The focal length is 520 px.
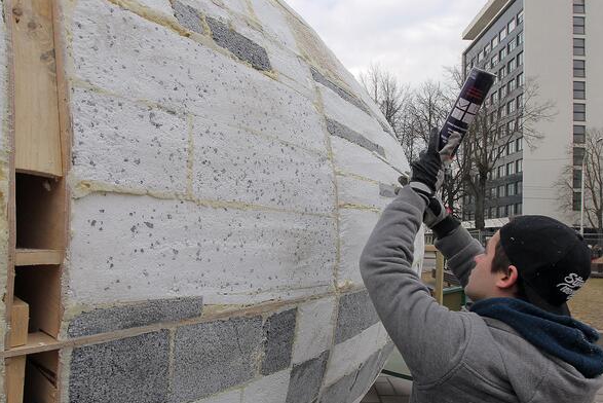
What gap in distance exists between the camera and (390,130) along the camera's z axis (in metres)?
3.44

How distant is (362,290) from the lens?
2.18m

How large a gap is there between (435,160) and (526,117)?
33.4 m

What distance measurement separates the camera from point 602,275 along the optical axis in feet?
63.7

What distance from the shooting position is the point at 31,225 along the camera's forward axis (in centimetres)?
117

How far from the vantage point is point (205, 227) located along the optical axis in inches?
55.0

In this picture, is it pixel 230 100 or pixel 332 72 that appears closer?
pixel 230 100

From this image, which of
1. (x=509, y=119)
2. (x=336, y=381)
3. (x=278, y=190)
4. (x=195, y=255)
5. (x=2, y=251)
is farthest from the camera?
(x=509, y=119)

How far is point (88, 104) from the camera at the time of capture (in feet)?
3.81

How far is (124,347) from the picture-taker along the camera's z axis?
1.24 m

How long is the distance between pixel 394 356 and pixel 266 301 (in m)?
3.82

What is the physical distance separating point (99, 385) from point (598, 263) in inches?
973

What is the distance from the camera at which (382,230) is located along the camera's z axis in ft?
5.39

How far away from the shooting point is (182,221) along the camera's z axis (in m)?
1.34

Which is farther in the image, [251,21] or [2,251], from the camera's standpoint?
[251,21]

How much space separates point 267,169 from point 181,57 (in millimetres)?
416

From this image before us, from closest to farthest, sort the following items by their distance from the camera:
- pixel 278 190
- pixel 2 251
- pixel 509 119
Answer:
1. pixel 2 251
2. pixel 278 190
3. pixel 509 119

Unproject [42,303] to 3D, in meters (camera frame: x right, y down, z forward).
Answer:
(-0.58, 0.23, 1.15)

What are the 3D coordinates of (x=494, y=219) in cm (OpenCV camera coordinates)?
(2076, 194, 5568)

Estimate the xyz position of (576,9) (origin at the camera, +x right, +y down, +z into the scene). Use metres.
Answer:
(29.21, -20.32, 55.31)

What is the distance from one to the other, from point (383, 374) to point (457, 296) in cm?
246

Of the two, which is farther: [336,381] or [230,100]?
[336,381]

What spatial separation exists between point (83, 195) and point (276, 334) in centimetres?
81
